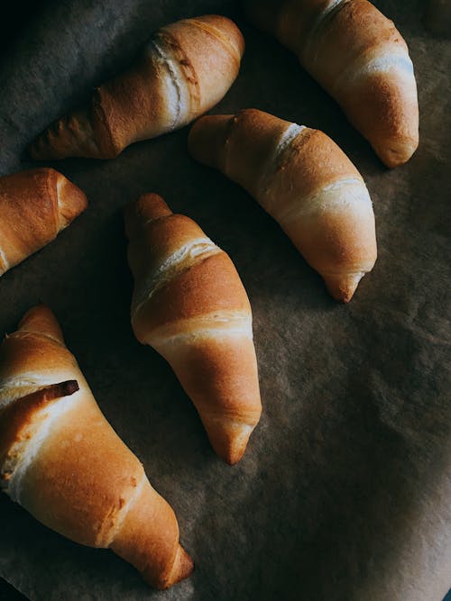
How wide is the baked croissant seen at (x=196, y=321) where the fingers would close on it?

The physical width of the baked croissant seen at (x=196, y=321) comes out to 5.5 centimeters.

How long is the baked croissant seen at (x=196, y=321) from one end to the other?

The longest measurement of the baked croissant seen at (x=196, y=321) is around 12.8 centimeters.

